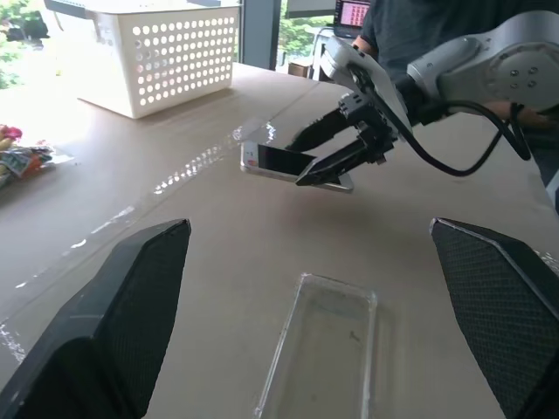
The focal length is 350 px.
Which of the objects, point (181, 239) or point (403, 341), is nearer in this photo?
point (181, 239)

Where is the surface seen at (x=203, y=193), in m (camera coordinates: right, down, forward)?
(-0.080, -0.018, 0.359)

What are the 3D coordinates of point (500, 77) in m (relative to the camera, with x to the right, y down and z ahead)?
(0.177, -0.108, 0.273)

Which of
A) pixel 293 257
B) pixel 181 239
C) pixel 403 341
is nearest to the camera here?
pixel 181 239

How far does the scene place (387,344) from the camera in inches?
8.85

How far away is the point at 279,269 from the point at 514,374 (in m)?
0.216

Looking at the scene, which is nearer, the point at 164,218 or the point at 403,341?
the point at 403,341

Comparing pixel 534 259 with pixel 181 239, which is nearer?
pixel 534 259

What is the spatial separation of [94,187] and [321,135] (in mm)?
241

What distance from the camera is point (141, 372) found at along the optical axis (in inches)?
2.63

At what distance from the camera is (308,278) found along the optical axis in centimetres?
26.9

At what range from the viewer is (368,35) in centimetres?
96.2

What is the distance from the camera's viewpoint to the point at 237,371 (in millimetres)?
204

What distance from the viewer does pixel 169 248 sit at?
8.5 cm

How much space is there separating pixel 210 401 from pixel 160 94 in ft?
1.326

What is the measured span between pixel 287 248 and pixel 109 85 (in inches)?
12.81

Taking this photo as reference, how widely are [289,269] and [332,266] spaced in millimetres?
35

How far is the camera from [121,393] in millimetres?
61

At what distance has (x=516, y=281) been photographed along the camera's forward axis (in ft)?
0.219

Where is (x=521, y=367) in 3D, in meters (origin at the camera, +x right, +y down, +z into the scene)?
(0.045, 0.029, 0.064)

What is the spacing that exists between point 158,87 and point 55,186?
0.618 ft

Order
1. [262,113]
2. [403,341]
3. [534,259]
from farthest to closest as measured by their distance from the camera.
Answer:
[262,113] > [403,341] > [534,259]

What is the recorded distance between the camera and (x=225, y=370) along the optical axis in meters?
0.204
